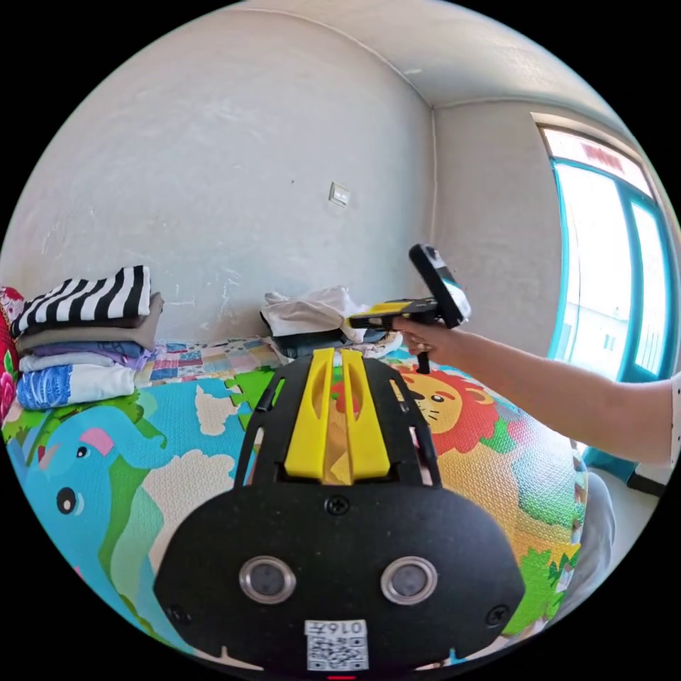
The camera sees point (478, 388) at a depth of 50.1 cm.
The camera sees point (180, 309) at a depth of 59.0 cm.
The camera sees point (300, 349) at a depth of 55.4 cm.
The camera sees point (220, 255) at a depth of 63.0 cm.
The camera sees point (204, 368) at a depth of 49.9 cm.
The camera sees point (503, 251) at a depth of 117.3 cm.
